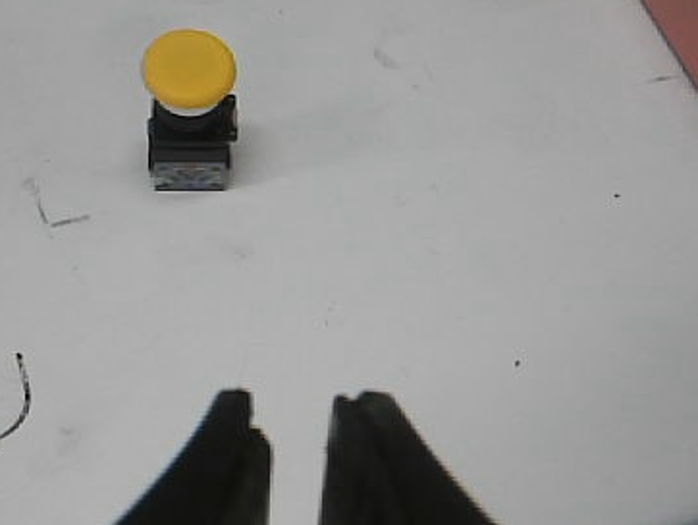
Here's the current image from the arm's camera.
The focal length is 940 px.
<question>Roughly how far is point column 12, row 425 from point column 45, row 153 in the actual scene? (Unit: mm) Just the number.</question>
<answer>129</answer>
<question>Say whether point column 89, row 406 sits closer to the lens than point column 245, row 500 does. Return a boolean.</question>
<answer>False</answer>
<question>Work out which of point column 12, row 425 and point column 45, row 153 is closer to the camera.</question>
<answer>point column 12, row 425</answer>
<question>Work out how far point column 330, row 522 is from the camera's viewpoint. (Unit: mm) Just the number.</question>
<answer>123</answer>
